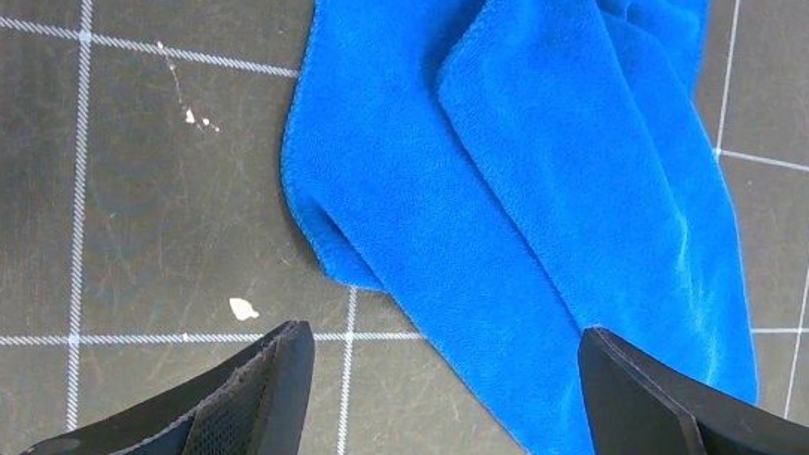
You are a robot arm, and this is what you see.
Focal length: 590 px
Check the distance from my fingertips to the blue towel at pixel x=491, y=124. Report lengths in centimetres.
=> 12.9
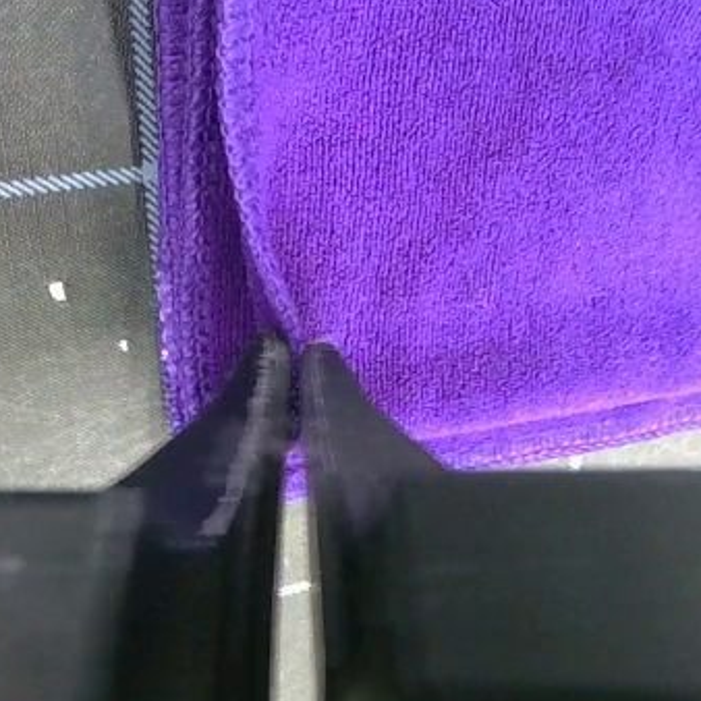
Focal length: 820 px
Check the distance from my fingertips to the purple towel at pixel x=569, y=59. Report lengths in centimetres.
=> 7.7
